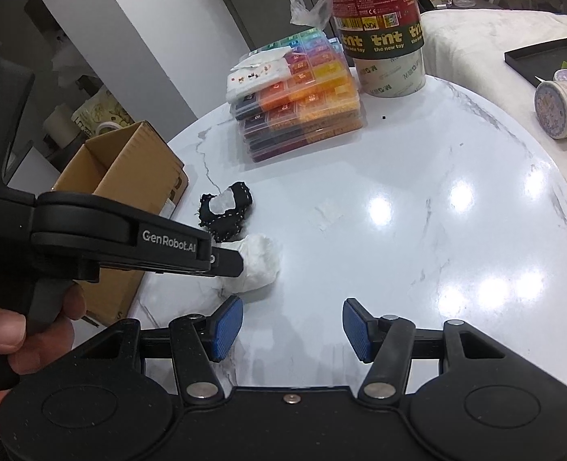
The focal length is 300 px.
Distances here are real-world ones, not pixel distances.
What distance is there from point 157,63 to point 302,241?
92.2 cm

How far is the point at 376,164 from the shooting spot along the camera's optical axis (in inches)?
10.36

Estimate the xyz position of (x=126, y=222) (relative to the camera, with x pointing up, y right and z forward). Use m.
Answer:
(0.003, -0.054, 0.095)

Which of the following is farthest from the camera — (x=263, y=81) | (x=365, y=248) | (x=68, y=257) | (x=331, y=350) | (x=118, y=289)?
(x=263, y=81)

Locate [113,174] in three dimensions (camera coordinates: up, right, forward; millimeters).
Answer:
(53, -164, 254)

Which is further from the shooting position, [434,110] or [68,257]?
[434,110]

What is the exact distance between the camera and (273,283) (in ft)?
0.77

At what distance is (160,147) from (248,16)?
5.419ft

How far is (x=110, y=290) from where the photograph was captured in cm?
25.0

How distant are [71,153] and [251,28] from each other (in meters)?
1.41

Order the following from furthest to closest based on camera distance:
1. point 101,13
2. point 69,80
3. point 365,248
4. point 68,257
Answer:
point 69,80
point 101,13
point 365,248
point 68,257

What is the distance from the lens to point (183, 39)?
973 mm

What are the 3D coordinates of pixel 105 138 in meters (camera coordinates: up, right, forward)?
(0.118, -0.231, 0.330)

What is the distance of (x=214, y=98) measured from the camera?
1.18 meters

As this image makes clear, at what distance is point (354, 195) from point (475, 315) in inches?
5.51

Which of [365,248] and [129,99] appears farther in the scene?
[129,99]

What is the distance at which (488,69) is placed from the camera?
630mm

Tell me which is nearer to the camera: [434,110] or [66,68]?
[434,110]

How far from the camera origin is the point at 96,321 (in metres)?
0.24

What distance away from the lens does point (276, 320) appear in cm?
21.6

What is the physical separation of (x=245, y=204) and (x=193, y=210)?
81mm

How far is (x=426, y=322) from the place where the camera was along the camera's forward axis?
17.3cm

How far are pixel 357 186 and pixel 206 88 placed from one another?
42.58 inches
